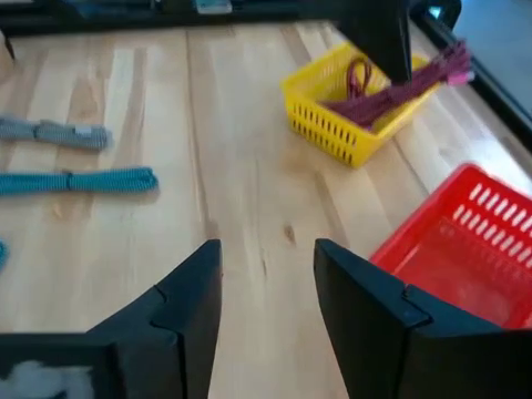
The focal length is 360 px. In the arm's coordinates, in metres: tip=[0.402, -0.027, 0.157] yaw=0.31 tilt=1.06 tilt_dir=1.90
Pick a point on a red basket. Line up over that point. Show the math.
Red basket: pixel (483, 248)
Where the gripper would land: (264, 388)
Offset right in the image ~ 0.187 m
Offset up in the image ~ 0.104 m
Image right, in the arm's axes = (cos(yaw), sin(yaw)) = (cos(0.31), sin(0.31)) = (0.952, 0.305)
Image up, in the arm's axes = (-sin(yaw), cos(yaw)) = (-0.305, 0.952)
Move = offset right * image right + offset up * image up = 0.187 * (0.952, 0.305) + 0.104 * (-0.305, 0.952) = (0.146, 0.156) m
Target = tip + move = (0.402, -0.027) + (0.146, 0.156) = (0.548, 0.129) m
Length of the move = sqrt(0.146**2 + 0.156**2) = 0.214 m
Already lined up (within 0.02 m)? 0.214 >= 0.02, so no
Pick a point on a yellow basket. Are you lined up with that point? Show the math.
Yellow basket: pixel (316, 84)
Where the gripper would land: (264, 388)
Offset right in the image ~ 0.066 m
Offset up in the image ~ 0.288 m
Image right, in the arm's axes = (cos(yaw), sin(yaw)) = (cos(0.31), sin(0.31)) = (0.952, 0.305)
Image up, in the arm's axes = (-sin(yaw), cos(yaw)) = (-0.305, 0.952)
Move = offset right * image right + offset up * image up = 0.066 * (0.952, 0.305) + 0.288 * (-0.305, 0.952) = (-0.025, 0.294) m
Target = tip + move = (0.402, -0.027) + (-0.025, 0.294) = (0.377, 0.267) m
Length of the move = sqrt((-0.025)**2 + 0.294**2) = 0.295 m
Lined up (within 0.02 m)? 0.295 >= 0.02, so no
